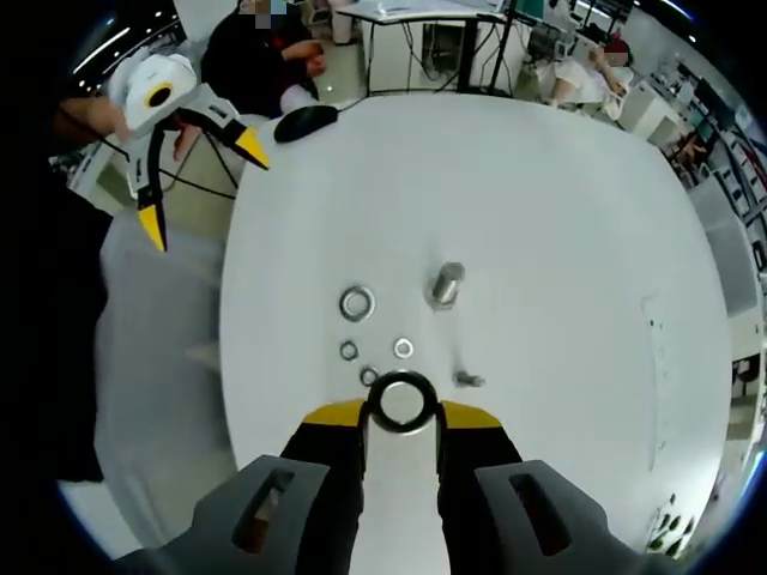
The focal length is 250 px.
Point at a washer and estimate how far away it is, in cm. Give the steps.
Location: (352, 292)
Opposite edges: (349, 287), (365, 319)
Apparent size = sqrt((365 - 349)^2 + (319 - 287)^2) = 36 px
Physical size: about 3.7 cm
Distance = focal length * physical size / apparent size = 250 * 3.7 / 36 = 25.7 cm
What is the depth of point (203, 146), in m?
1.21
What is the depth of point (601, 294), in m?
0.24
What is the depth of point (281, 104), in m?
0.71
